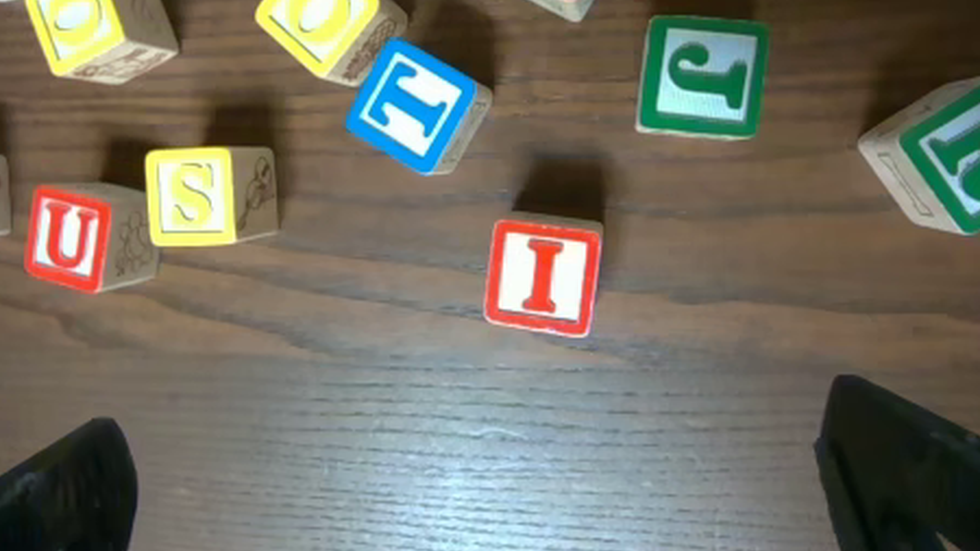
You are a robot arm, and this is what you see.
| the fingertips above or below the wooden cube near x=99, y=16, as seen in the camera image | Below. |
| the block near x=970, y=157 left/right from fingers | Right: 126 mm. |
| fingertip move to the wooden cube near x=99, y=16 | Left: 113 mm, then up: 32 mm, then forward: 153 mm. |
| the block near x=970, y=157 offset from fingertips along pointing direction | 89 mm. |
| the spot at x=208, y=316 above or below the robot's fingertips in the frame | Above. |
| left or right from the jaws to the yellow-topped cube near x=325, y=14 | Left. |
